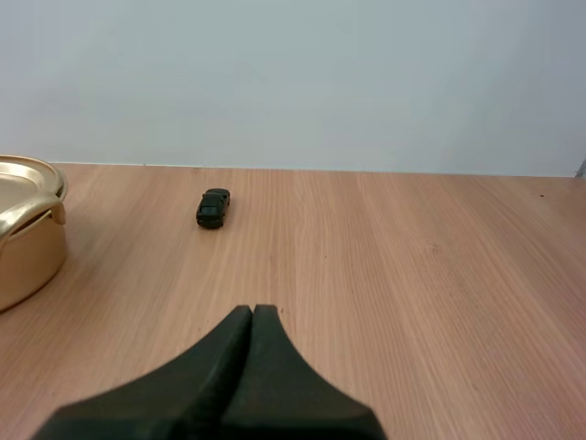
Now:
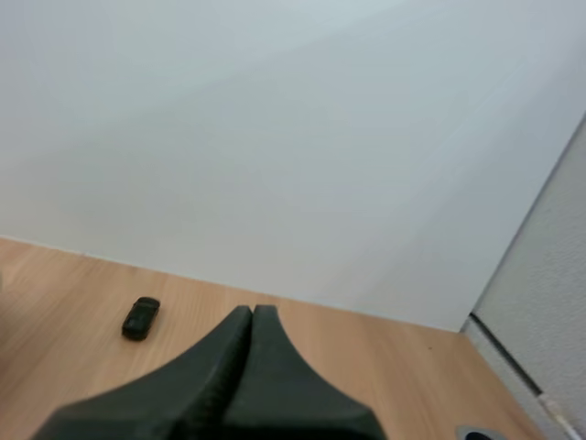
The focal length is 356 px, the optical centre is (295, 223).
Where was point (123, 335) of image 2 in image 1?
[199, 226]
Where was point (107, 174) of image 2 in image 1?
[141, 67]
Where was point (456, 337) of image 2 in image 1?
[573, 182]
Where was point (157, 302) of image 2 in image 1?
[226, 191]
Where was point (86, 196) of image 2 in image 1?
[129, 99]
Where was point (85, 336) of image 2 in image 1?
[164, 231]
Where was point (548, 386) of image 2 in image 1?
out of view
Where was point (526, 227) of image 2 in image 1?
out of view
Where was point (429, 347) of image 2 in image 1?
[541, 196]
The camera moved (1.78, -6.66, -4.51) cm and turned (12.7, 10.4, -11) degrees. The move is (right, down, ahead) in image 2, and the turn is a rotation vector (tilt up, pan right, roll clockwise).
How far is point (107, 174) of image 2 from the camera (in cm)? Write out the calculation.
In image 1: (141, 67)
Lens distortion: small
With the camera's turn undone = (141, 67) rotated by (-12.7, -10.4, 11) degrees = (101, 112)
Shift in y = 112 − 174 = -62 px
Pixels from centre = 112 − 223 = -111 px
Depth = (focal length × move down − pixels from centre × move ahead) / shift = (356 × (-6.66) − (-111) × (-4.51)) / (-62) = (-2370.96 − 500.61) / (-62) = -2871.57 / (-62) = 46.3 cm
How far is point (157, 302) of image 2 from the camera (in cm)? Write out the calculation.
In image 1: (226, 191)
Lens distortion: small
With the camera's turn undone = (226, 191) rotated by (-12.7, -10.4, 11) degrees = (156, 251)
Shift in y = 251 − 302 = -51 px
Pixels from centre = 251 − 223 = 28 px
Depth = (focal length × move down − pixels from centre × move ahead) / shift = (356 × (-6.66) − 28 × (-4.51)) / (-51) = (-2370.96 − (-126.28)) / (-51) = -2244.68 / (-51) = 44.0 cm
